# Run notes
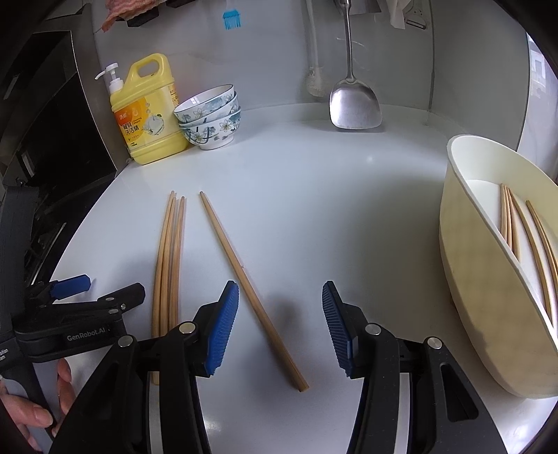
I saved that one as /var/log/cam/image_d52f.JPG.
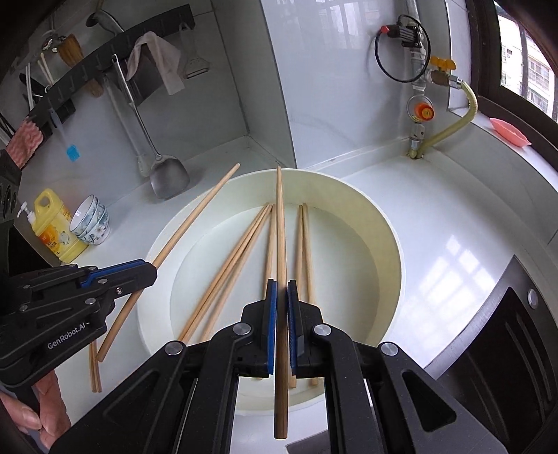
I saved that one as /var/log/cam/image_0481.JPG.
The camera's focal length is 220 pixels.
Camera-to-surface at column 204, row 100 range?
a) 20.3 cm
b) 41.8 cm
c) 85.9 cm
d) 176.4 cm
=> b
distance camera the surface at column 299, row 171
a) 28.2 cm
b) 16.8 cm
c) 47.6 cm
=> a
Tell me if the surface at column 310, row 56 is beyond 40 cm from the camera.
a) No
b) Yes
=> a
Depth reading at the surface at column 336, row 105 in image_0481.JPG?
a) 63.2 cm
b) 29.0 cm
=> b
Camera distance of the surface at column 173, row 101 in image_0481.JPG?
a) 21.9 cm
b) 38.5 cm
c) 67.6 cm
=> b
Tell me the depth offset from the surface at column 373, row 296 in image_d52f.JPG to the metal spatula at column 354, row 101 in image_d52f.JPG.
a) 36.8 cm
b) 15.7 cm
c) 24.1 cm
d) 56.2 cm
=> b
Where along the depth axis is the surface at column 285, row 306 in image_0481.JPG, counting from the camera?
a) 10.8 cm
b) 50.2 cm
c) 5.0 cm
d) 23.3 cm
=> a
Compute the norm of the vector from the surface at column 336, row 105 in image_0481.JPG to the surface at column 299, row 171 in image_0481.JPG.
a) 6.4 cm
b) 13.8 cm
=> b
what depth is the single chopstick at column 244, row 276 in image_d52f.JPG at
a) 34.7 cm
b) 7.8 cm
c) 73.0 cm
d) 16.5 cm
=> d
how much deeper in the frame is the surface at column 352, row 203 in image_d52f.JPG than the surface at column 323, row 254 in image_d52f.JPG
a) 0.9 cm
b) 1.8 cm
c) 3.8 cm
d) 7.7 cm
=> c
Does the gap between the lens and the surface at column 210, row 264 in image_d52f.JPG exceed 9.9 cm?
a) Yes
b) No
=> a
